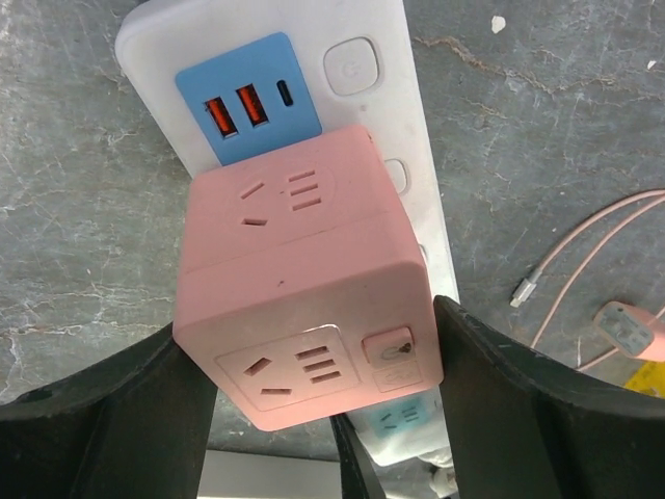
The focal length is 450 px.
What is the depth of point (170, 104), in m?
0.135
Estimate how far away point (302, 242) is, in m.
0.109
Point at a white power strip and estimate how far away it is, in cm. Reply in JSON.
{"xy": [321, 51], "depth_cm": 13.3}
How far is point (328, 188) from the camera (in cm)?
12.1
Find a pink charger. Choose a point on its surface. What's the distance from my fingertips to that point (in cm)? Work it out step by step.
Where the fingertips would meet: at (327, 307), depth ≈ 14.9 cm
Pink charger: at (306, 322), depth ≈ 10.5 cm
Forward = object depth − fingertip depth = 10.5 − 14.9 = -4.4 cm
Right of the fingertips ≈ -0.5 cm
Down from the fingertips ≈ -0.2 cm
Distance = √(forward² + right² + down²) = √((-4.4)² + (-0.5)² + (-0.2)²) = 4.4 cm
